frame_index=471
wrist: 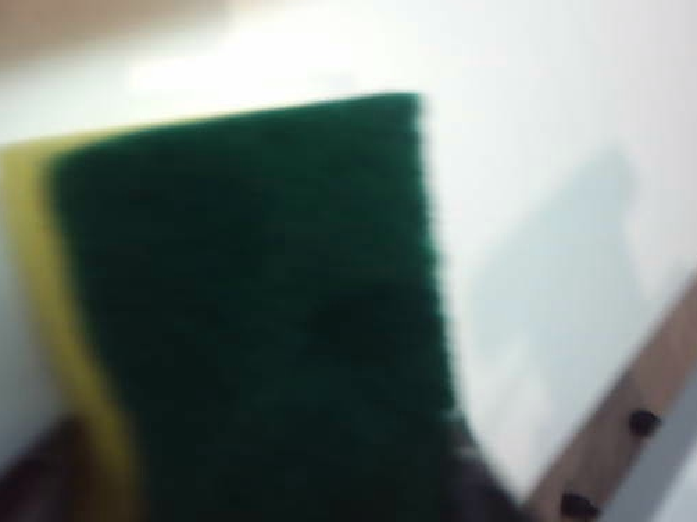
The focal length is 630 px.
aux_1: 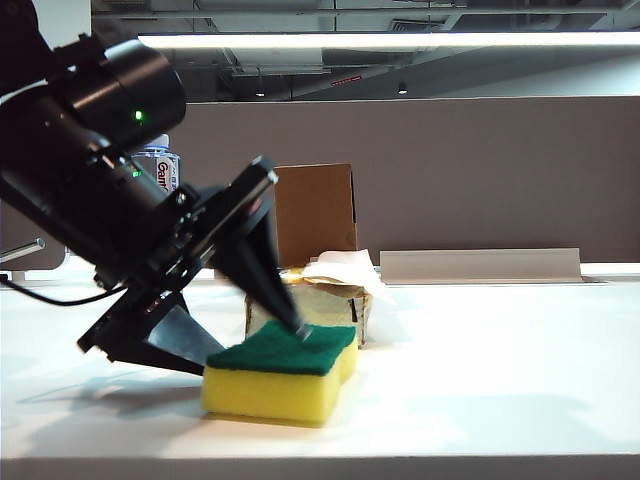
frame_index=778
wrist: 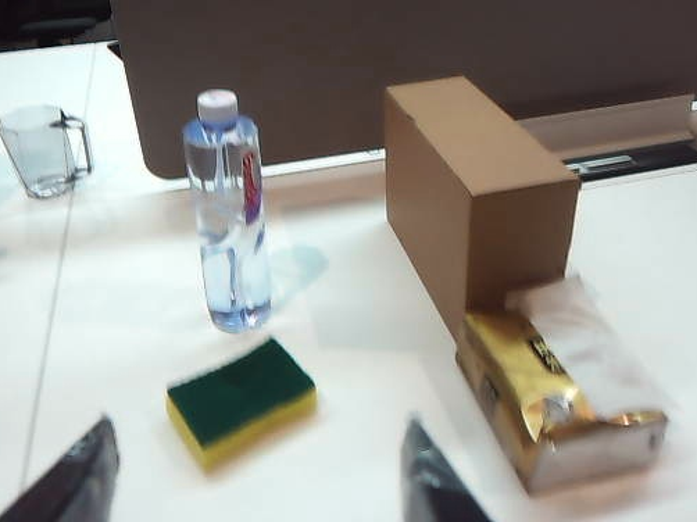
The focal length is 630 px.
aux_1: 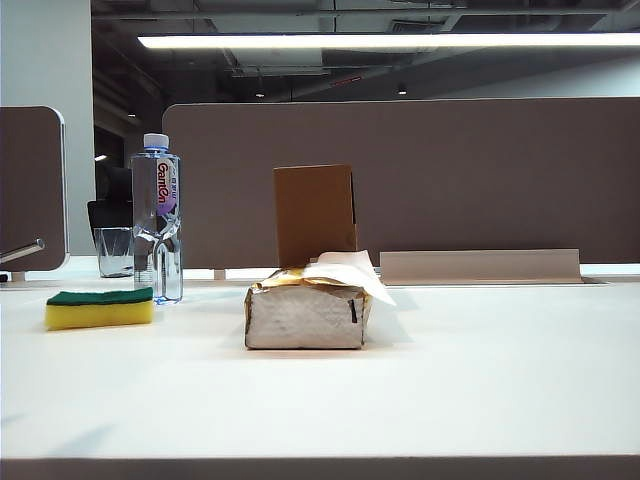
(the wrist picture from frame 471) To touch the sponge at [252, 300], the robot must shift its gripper 1 millimetre to the left, 16 millimetres up and 14 millimetres forward.
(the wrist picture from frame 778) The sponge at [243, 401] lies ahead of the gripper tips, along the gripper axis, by 293 millimetres.
